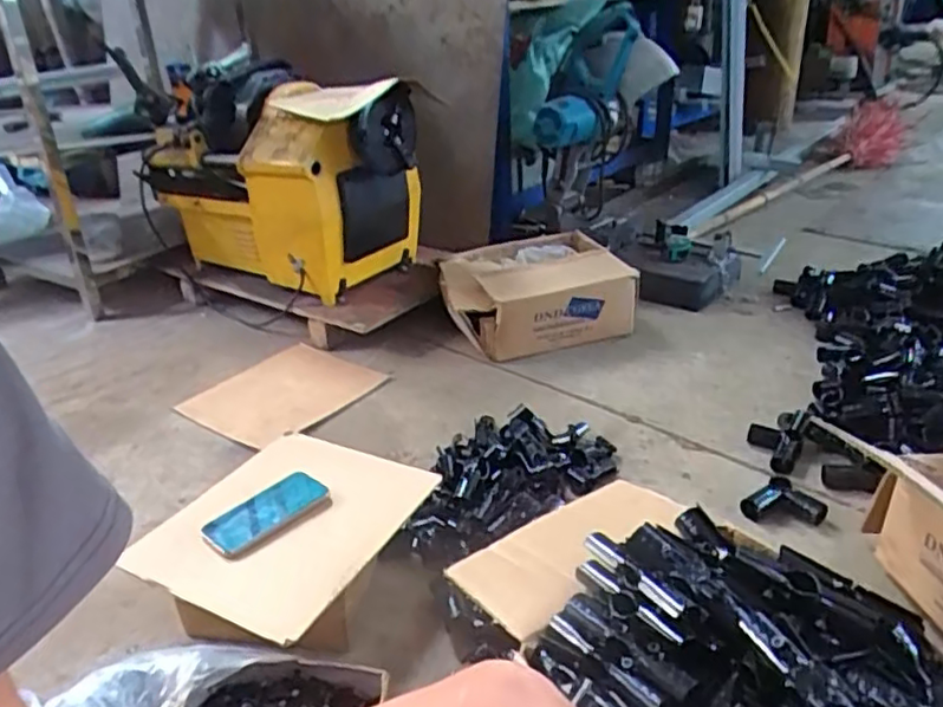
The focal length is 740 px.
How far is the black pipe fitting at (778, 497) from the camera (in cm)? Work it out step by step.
Opposite edges: (739, 503), (828, 508)
True size ≈ 12.1 cm
Size in the image = √((828 - 739)² + (508 - 503)²) = 89 px
Depth = focal length · true size / size in the image = 740 · 12.1 / 89 = 100.6 cm
